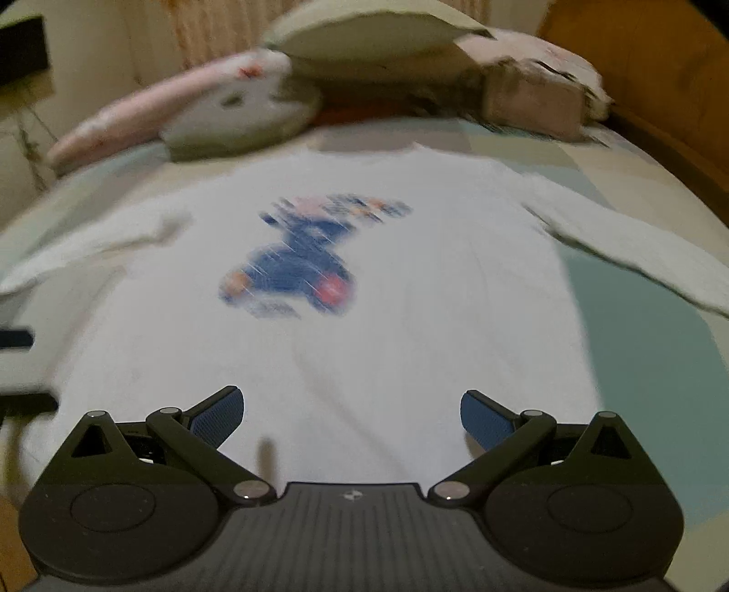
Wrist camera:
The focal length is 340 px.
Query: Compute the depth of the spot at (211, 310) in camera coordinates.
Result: ~9.8 inches.
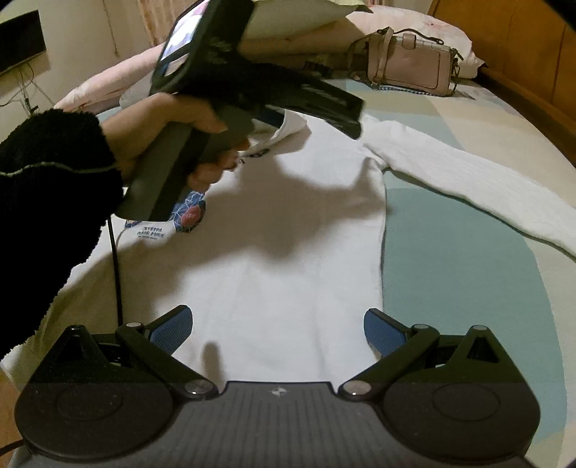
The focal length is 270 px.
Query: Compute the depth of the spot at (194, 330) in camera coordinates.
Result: ~6.8 inches.
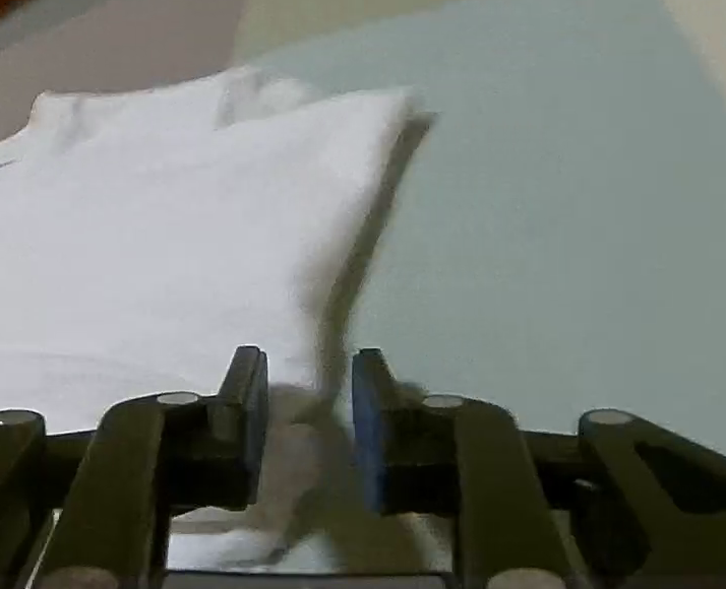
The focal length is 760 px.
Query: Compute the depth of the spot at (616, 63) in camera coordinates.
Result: ~8.9 inches.
